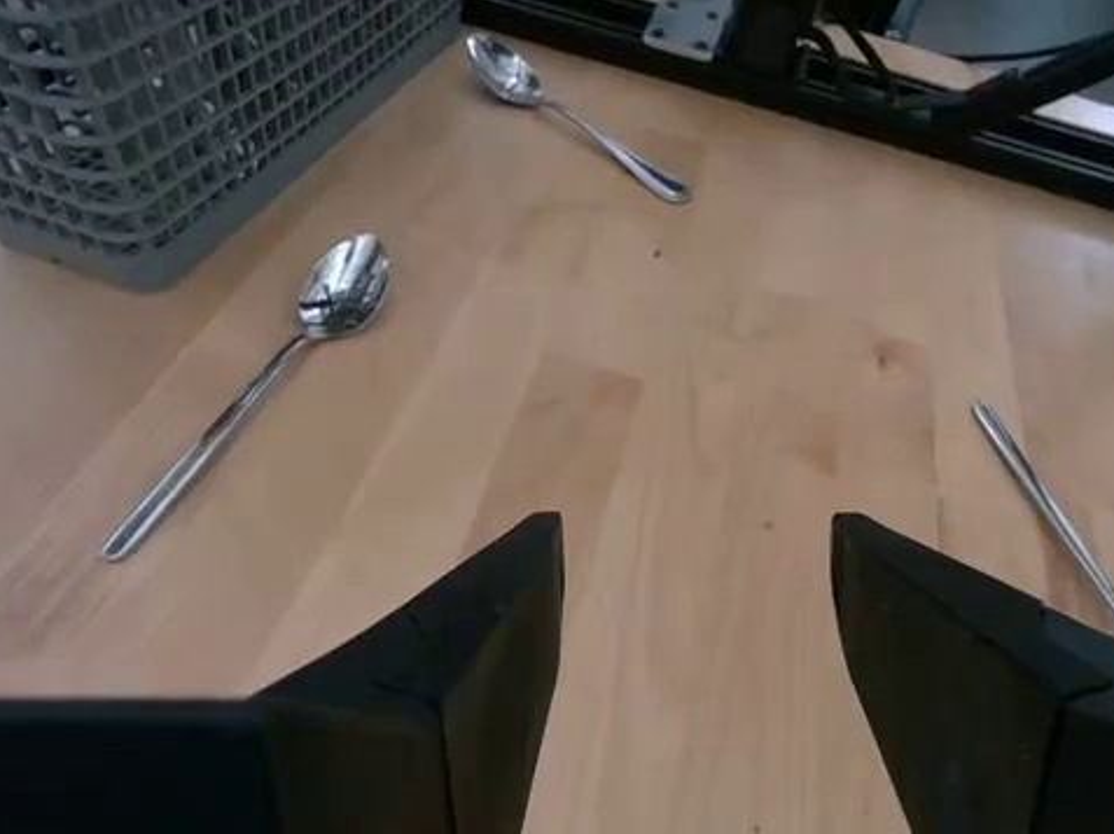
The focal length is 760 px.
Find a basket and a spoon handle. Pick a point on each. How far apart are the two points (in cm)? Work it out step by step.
Basket: pixel (136, 110), depth ≈ 28.7 cm
Spoon handle: pixel (162, 498), depth ≈ 27.4 cm
Difference in the image plane ≈ 14.8 cm
Depth difference = 28.7 − 27.4 = 1.3 cm
Straight-line distance = √(difference in the image plane² + depth difference²) = √(14.8² + 1.3²) = 14.9 cm
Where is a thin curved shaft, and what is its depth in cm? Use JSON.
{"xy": [1003, 440], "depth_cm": 37.0}
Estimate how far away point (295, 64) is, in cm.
36.1
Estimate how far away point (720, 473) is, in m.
0.329
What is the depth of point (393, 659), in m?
0.064
